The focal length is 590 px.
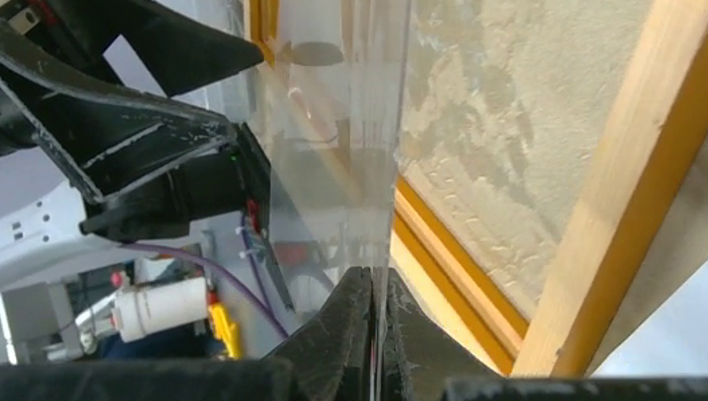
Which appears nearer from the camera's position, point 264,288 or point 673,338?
point 673,338

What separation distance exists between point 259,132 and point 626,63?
40.7cm

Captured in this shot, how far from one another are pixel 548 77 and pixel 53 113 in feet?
0.793

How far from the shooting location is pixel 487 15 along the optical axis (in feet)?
0.671

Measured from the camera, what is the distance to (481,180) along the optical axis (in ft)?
0.760

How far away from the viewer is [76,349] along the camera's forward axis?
1261mm

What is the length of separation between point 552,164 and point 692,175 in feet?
0.167

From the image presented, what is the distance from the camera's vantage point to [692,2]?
0.380 feet

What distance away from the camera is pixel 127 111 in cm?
30.0

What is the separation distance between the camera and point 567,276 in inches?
6.70

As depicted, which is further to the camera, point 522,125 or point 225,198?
point 225,198

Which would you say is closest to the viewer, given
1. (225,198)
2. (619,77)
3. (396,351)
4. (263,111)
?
(396,351)

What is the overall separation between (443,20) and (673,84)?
0.121m

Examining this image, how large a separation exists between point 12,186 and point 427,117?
0.725 meters

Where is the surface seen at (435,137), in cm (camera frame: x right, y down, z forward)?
(3.6, -2.8, 25.6)

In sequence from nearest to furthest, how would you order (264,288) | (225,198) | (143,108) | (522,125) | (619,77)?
(619,77)
(522,125)
(143,108)
(225,198)
(264,288)

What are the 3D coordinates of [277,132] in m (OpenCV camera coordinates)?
(-0.061, -0.055, 0.475)

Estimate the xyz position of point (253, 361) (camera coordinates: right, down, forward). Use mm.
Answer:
(-6, 9, 35)

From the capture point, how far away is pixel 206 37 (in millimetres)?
376

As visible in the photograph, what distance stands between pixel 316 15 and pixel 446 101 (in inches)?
5.42

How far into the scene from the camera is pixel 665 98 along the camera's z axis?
127 mm

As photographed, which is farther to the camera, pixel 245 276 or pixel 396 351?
pixel 245 276

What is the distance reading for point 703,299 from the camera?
14.9 centimetres
